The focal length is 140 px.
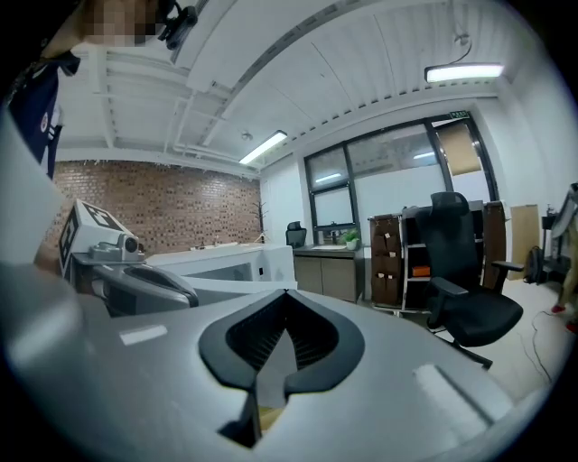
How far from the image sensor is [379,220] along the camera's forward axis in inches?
41.50

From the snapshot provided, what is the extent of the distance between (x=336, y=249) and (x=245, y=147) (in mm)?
2770

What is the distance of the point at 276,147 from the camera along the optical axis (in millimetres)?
2853

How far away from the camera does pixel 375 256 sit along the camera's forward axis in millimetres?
1116

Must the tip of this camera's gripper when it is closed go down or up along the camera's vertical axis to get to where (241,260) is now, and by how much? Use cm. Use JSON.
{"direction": "down", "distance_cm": 3.9}

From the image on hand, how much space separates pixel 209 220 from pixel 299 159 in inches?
90.33

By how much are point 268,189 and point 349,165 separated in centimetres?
197.6

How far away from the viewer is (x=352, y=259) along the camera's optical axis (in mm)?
1229

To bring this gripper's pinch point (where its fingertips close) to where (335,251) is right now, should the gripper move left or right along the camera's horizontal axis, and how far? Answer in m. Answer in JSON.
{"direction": "right", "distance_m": 0.482}

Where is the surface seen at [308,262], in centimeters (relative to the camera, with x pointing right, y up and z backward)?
(23.4, -41.5, -158.0)

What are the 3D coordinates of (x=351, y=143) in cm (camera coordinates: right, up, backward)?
(121.4, 160.8, -224.9)

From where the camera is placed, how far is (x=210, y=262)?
30.6cm

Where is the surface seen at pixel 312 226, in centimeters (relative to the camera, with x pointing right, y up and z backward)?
(51.5, 2.7, -286.4)

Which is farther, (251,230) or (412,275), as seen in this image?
(251,230)

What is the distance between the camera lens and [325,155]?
2607 millimetres

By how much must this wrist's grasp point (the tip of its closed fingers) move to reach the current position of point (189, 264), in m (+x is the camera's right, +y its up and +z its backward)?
(-0.225, -0.035, -0.165)

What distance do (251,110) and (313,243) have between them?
269.6 centimetres

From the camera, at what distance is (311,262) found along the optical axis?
155.5 centimetres

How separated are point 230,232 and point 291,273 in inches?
109.13

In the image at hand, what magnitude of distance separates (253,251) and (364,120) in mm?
2703

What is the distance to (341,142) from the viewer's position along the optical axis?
2339 millimetres

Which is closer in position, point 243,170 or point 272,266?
point 272,266

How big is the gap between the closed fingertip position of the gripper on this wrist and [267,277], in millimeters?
308

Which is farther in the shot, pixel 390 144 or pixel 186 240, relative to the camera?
pixel 186 240

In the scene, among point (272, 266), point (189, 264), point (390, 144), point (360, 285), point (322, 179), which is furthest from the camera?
point (322, 179)

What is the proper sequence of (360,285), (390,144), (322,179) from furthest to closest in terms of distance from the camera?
(322,179) > (390,144) > (360,285)

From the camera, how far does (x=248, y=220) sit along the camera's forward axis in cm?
325.1
